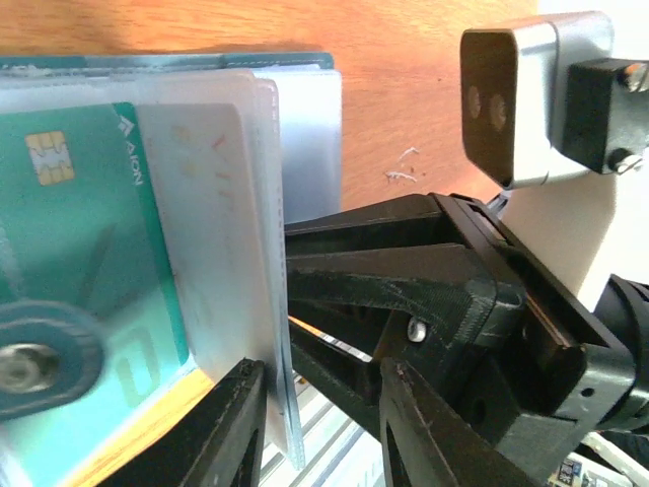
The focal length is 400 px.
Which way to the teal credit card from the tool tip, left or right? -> left
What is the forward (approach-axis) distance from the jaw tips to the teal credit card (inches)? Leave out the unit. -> 0.8
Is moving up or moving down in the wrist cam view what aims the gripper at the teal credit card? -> up
